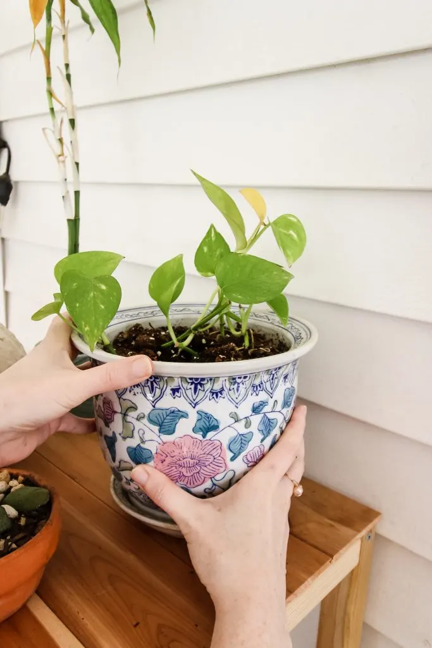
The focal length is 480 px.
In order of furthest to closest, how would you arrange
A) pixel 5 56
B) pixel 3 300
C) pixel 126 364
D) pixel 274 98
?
pixel 3 300
pixel 5 56
pixel 274 98
pixel 126 364

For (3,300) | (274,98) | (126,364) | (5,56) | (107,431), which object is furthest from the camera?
(3,300)

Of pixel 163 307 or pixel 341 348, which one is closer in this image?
pixel 163 307

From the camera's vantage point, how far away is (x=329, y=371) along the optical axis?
0.76m

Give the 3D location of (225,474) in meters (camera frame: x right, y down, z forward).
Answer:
(0.01, 0.18, 0.57)

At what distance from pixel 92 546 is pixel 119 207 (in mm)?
710

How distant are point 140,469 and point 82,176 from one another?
0.83 metres

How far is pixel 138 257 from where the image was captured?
1.05 m

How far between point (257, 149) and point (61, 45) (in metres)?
0.66

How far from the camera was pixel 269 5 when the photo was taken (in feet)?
2.30

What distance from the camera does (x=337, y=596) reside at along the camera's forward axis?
2.57 feet

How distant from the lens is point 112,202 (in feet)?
3.62

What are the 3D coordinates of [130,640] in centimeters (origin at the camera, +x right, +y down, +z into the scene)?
(-9, 34, 52)

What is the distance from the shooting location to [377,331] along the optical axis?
0.70 metres

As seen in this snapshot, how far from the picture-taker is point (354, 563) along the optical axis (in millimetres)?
714

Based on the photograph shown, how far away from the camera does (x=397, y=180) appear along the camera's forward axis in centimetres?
62

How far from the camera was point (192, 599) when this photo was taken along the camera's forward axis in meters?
0.58

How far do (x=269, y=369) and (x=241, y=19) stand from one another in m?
0.55

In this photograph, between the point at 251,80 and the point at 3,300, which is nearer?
the point at 251,80

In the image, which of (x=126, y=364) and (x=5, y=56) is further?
(x=5, y=56)

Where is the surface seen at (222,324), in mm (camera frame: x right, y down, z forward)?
(10, 1, 669)

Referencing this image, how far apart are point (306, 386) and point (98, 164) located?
0.70 metres

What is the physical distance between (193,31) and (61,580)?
0.85 m
